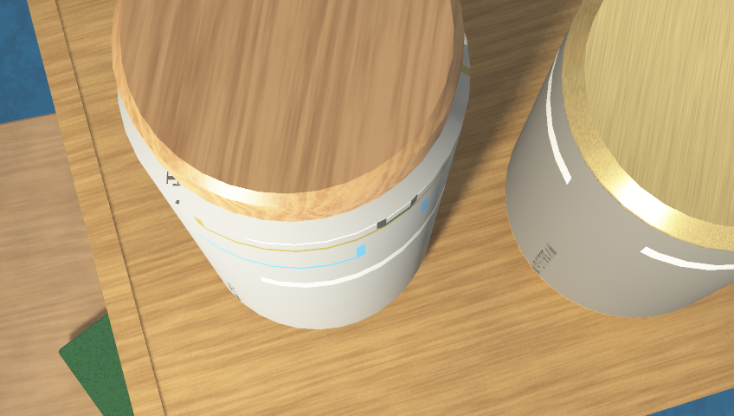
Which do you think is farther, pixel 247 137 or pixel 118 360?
pixel 118 360

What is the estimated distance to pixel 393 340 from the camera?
34.3cm

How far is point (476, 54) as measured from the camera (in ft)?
1.19

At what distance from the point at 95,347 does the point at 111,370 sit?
0.89 inches

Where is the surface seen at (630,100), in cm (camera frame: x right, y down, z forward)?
(5.6, -2.3, 24.5)

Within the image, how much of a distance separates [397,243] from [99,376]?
732 mm

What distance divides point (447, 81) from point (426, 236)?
9.3cm

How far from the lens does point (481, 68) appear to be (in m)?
0.36

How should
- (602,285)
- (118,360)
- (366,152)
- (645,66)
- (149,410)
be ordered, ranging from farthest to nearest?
(118,360) → (149,410) → (602,285) → (645,66) → (366,152)

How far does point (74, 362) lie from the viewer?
941 millimetres

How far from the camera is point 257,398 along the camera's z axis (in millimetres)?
339

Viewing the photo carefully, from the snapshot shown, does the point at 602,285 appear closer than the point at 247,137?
No

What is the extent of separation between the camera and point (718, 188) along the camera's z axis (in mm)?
240

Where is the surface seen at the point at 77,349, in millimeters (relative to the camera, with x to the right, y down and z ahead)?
(-235, 115, 943)

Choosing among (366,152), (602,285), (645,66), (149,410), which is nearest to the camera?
(366,152)

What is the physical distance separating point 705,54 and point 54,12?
0.688ft

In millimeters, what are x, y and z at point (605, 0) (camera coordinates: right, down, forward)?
(51, -45, 250)

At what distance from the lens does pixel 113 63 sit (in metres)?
0.20

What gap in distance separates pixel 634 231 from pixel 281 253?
0.08 m

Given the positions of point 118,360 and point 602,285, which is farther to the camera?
point 118,360

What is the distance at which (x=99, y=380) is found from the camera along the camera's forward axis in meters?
0.94

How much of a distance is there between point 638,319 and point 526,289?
0.112 ft

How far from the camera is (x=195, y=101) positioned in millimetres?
201
